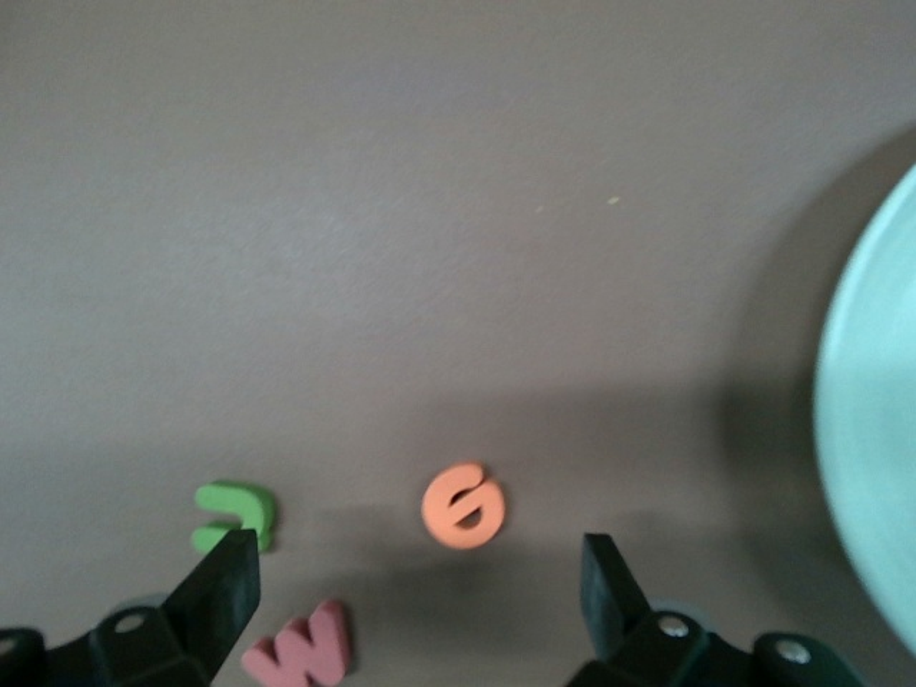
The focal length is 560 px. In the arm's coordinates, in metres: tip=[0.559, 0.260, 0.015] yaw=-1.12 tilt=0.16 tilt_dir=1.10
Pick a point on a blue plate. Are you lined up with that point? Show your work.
Blue plate: at (866, 361)
Where the gripper would land: (432, 529)
Offset right in the picture: about 0.130 m
Offset up in the picture: about 0.053 m
Picture right, in the arm's axes = (cos(yaw), sin(yaw)) = (cos(-1.12), sin(-1.12)) = (0.436, -0.900)
Picture up, in the arm's axes = (-sin(yaw), cos(yaw)) = (0.900, 0.436)
Move = offset right * picture right + offset up * picture up = 0.130 * (0.436, -0.900) + 0.053 * (0.900, 0.436) = (0.104, -0.094) m
New position = tip + move = (0.559, 0.260) + (0.104, -0.094) = (0.663, 0.166) m
Length of the move = sqrt(0.104^2 + (-0.094)^2) = 0.140 m
Lined up (within 0.02 m)? 0.140 >= 0.02, so no
